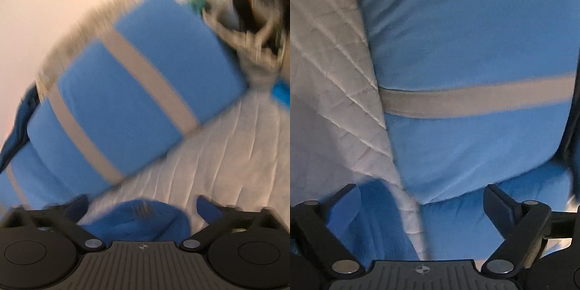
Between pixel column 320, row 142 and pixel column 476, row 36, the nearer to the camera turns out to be pixel column 320, row 142.
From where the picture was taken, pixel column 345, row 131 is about 27.4 cm away.
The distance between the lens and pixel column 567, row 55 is 33.2 cm.
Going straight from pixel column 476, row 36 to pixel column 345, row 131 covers 19.1 cm.
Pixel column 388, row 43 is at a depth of 31.5 cm.
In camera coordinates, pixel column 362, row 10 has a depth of 28.7 cm.
